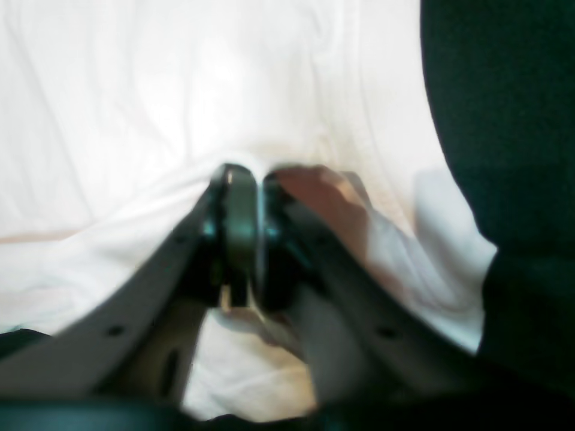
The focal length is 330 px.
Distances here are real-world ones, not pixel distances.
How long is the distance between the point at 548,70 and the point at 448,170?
0.042 m

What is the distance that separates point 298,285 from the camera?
0.084 meters

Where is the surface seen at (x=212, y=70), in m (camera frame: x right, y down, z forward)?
(-0.037, -0.070, 0.157)

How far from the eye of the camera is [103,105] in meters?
0.186

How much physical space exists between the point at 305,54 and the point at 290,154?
42 mm

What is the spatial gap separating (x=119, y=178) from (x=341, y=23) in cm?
14.8

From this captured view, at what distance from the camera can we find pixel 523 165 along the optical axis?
0.408 ft

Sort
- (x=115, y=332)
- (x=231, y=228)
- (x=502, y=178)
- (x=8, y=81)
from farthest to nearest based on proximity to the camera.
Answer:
(x=8, y=81) → (x=502, y=178) → (x=231, y=228) → (x=115, y=332)

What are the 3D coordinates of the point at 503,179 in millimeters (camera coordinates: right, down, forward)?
(77, -13, 127)

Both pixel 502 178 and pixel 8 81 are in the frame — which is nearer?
pixel 502 178

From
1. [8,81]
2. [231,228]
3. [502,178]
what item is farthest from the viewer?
[8,81]

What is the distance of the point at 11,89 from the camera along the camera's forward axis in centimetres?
21.4

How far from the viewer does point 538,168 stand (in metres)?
0.123

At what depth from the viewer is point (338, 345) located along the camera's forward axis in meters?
0.066

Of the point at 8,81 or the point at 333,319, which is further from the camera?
the point at 8,81

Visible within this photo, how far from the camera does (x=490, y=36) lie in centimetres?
11.9

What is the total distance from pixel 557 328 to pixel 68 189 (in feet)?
0.894

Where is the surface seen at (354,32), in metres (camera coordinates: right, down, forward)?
(0.026, -0.072, 0.133)

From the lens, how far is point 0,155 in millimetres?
236

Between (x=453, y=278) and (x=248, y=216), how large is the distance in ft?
0.308

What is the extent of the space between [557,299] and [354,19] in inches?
5.08

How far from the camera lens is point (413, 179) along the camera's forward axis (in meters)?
0.137
